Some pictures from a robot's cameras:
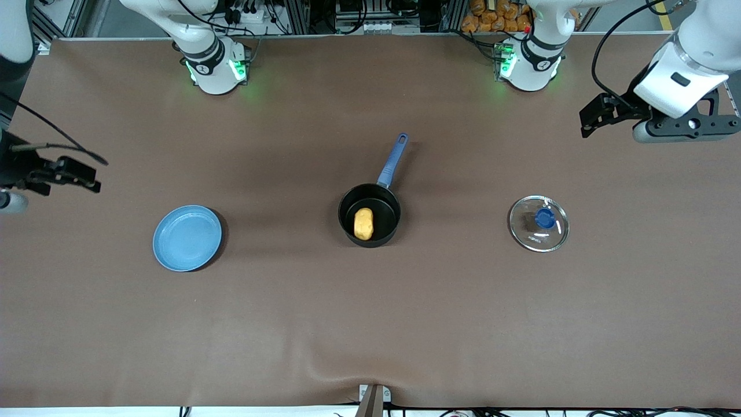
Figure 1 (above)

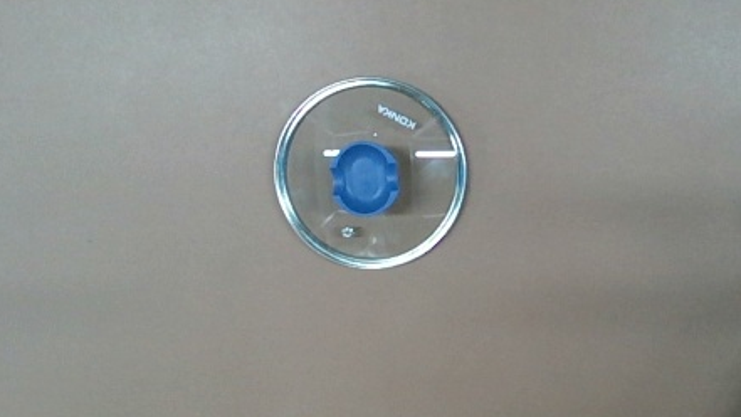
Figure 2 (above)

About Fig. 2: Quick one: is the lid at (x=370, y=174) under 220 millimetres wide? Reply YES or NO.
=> YES
